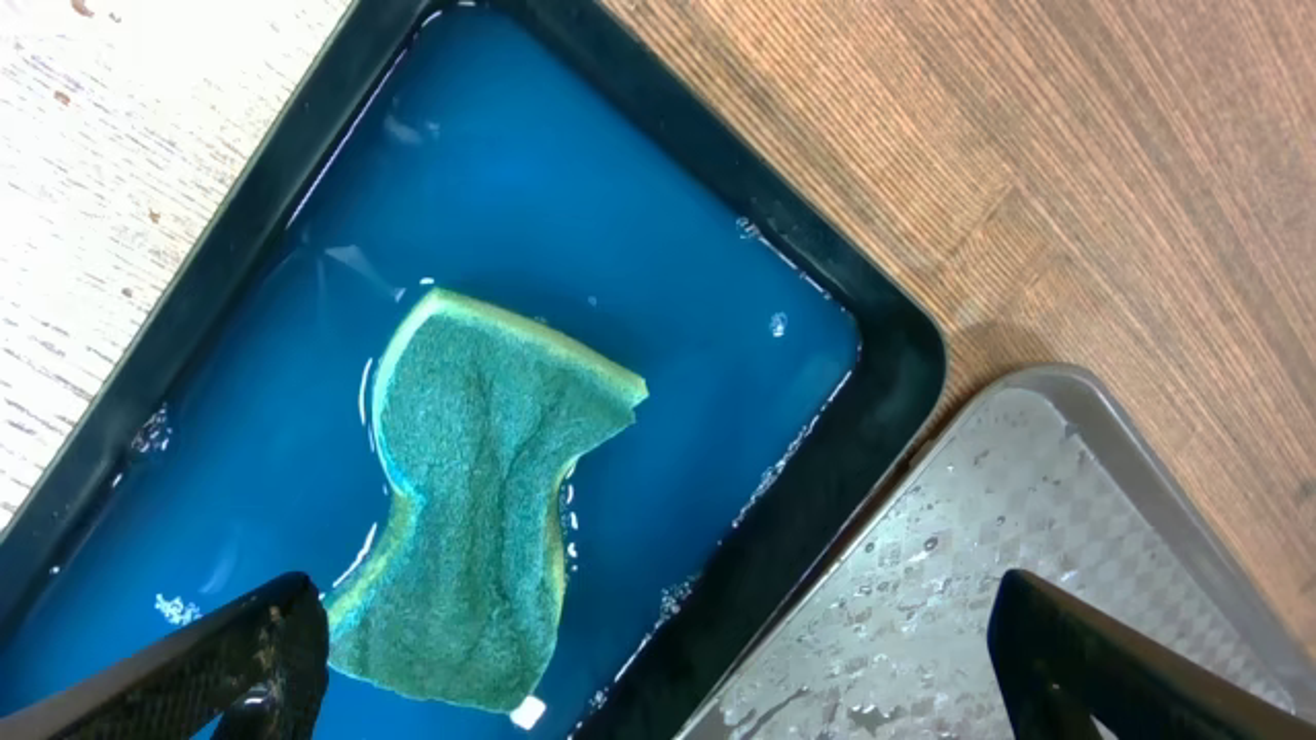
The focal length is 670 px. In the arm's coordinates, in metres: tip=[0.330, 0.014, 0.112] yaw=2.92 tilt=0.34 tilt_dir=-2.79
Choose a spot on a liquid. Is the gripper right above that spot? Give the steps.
Liquid: pixel (597, 227)
Spot straight below the gripper: (558, 406)
Error right in the image ≈ 0.016 m
Error up in the image ≈ 0.046 m
Image right, in the arm's axes = (cos(yaw), sin(yaw)) = (cos(2.92), sin(2.92)) = (-0.976, 0.220)
Image up, in the arm's axes = (-sin(yaw), cos(yaw)) = (-0.220, -0.976)
Move = error right × image right + error up × image up = 0.016 × (-0.976, 0.220) + 0.046 × (-0.220, -0.976) = (-0.026, -0.041) m
Target = tip + move = (0.330, 0.014) + (-0.026, -0.041) = (0.304, -0.027) m
Length of the move = √((-0.026)² + (-0.041)²) = 0.049 m
Lined up (within 0.02 m)? 0.049 ≥ 0.02, so no
